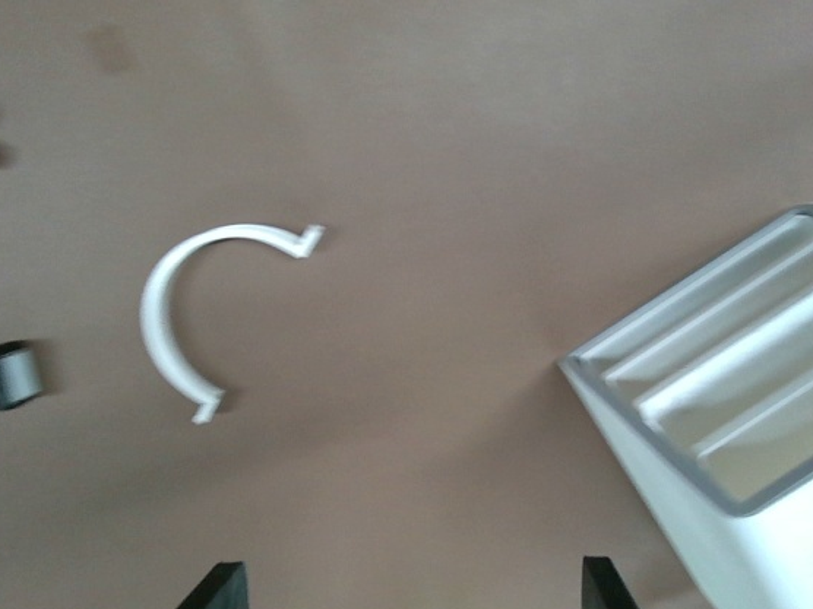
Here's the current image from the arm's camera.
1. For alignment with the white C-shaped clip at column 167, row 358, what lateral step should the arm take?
left by 23.2 centimeters
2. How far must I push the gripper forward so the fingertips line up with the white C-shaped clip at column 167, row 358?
31.5 centimeters
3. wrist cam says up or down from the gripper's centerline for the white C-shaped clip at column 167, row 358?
up
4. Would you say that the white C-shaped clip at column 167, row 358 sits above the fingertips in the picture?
yes
